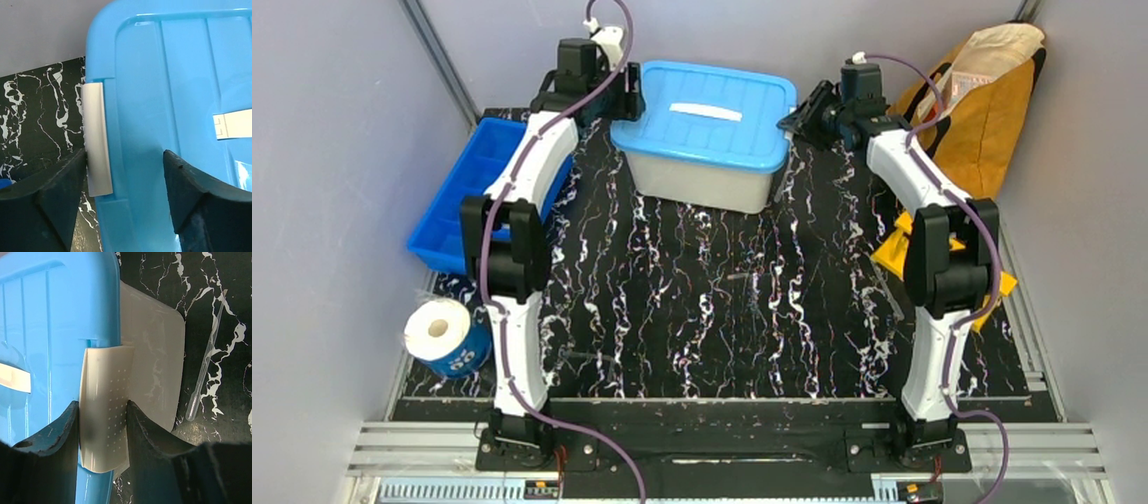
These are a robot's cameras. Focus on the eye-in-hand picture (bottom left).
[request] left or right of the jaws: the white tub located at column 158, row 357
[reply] Right for the white tub located at column 158, row 357.
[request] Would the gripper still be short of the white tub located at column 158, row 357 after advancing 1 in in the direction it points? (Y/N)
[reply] Y
